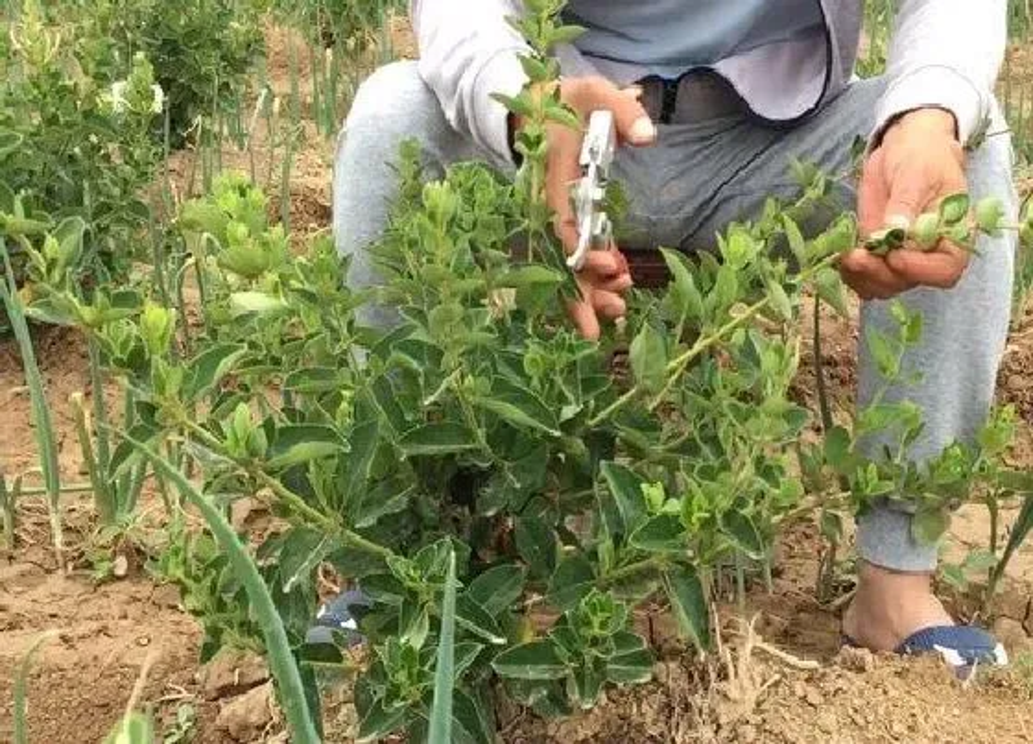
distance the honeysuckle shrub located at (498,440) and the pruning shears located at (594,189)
~0.21 m
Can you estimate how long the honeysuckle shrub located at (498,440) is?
~0.78 m
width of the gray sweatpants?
~0.45 m
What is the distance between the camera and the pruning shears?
~1.96 m
